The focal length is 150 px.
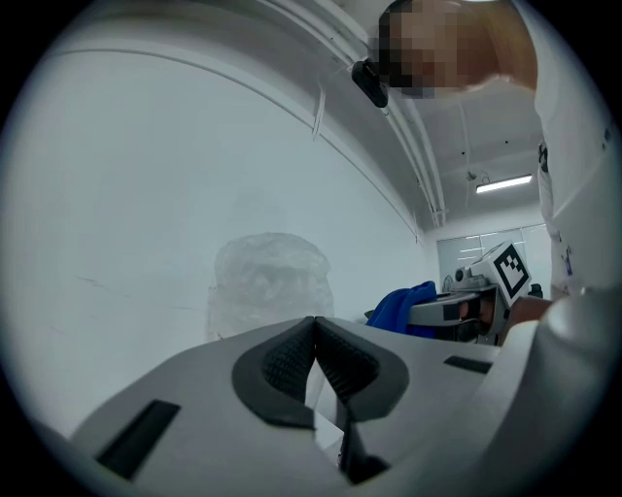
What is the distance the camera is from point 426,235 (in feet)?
10.437

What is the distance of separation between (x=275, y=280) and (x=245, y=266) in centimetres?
4.9

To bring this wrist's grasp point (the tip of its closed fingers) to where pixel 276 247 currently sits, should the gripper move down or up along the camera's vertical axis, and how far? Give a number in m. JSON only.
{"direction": "up", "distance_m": 0.053}

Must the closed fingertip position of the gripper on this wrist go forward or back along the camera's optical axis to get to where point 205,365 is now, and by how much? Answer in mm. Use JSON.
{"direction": "back", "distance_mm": 65}

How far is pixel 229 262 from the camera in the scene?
8.32 inches

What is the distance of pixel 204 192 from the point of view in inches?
13.86

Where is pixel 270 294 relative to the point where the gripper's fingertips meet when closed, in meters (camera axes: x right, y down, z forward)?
(-0.068, 0.018, 0.096)

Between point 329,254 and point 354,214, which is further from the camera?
point 354,214

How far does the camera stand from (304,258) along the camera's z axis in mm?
237

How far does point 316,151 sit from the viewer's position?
0.709 meters

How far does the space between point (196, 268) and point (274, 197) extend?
13.48 inches

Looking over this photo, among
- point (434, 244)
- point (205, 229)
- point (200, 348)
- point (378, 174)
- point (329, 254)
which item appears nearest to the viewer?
point (200, 348)

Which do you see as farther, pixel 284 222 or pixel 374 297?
pixel 374 297

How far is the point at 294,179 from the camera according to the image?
585mm

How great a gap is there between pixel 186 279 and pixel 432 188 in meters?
2.840

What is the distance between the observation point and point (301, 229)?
22.60 inches

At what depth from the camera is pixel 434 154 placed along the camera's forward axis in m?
1.620

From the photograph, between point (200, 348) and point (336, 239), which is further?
point (336, 239)

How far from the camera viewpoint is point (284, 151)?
56.4 cm

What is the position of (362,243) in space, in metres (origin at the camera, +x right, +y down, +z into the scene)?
(0.316, -0.022, 0.884)

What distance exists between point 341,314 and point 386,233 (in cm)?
86.2

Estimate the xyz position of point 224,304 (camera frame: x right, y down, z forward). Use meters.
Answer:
(-0.135, 0.091, 0.201)

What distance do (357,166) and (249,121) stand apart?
80.5 cm

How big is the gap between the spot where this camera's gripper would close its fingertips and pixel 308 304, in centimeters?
12.2

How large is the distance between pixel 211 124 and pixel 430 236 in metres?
4.345

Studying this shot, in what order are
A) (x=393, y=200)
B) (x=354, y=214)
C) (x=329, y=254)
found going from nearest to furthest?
(x=329, y=254)
(x=354, y=214)
(x=393, y=200)

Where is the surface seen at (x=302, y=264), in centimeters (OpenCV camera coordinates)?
(-1.4, 2.9, 23.2)
